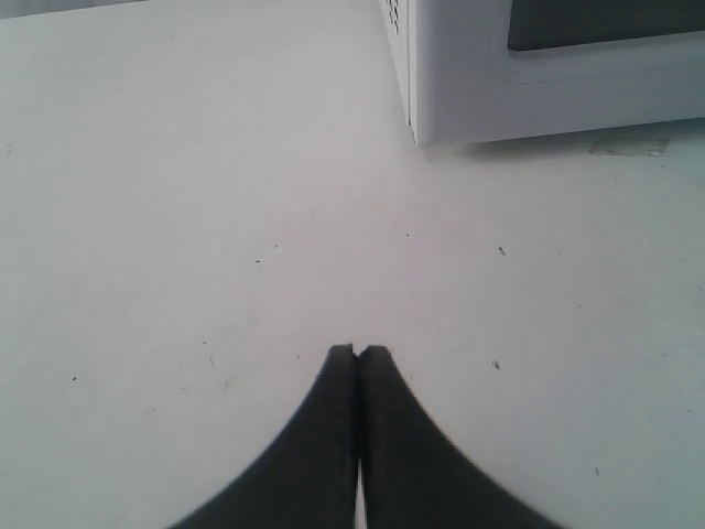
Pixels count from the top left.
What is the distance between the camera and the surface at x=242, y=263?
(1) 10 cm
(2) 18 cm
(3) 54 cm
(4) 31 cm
4
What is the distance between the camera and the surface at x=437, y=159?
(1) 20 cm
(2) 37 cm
2
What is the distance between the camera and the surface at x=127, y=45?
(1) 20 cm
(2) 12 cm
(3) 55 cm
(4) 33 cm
3
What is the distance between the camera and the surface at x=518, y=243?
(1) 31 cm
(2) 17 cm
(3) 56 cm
1
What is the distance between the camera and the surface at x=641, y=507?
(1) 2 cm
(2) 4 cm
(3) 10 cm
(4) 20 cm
4
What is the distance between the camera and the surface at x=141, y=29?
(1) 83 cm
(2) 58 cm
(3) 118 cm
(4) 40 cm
2
